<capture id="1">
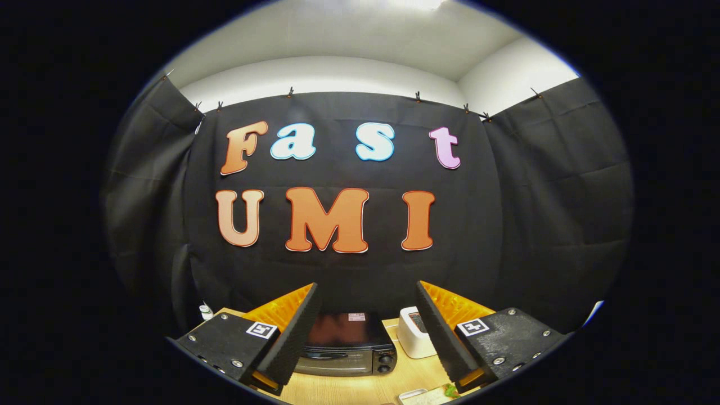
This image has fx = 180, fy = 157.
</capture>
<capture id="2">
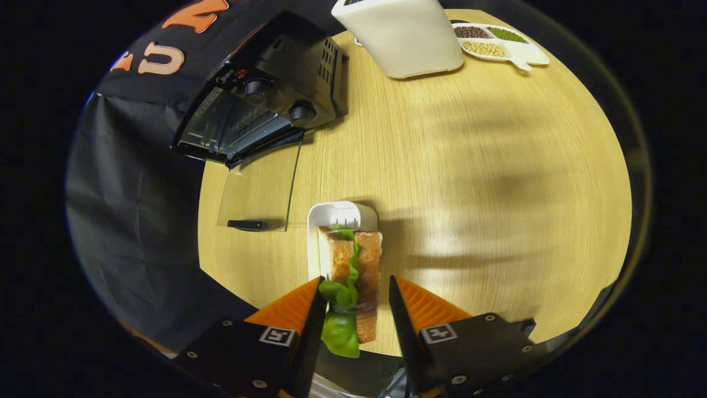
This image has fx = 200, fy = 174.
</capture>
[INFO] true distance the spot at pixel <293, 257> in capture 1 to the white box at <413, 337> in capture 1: 57.2 cm
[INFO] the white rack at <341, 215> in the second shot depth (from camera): 24.1 cm
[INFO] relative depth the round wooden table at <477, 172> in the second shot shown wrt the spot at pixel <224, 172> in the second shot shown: -31.3 cm
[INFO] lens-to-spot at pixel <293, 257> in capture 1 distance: 70.6 cm
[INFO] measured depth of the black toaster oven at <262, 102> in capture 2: 18.8 cm
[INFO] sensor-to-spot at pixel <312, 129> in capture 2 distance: 31.2 cm
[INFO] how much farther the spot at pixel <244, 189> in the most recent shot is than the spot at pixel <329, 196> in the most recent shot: 12.6 cm
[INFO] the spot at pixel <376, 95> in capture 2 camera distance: 26.0 cm
